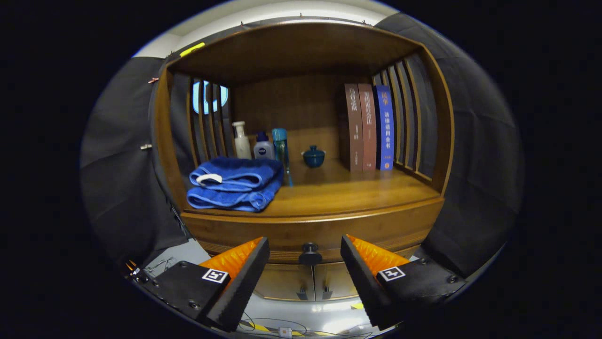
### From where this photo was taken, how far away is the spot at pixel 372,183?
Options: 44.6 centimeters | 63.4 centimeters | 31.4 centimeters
31.4 centimeters

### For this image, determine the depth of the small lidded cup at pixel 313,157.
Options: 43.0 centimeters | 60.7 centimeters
43.0 centimeters

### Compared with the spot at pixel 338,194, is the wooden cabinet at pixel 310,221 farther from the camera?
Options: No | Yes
No

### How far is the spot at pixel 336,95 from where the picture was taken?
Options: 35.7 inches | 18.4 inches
18.4 inches

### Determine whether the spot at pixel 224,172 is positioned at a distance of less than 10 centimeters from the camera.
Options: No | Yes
No

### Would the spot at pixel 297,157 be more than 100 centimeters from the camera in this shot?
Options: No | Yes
No

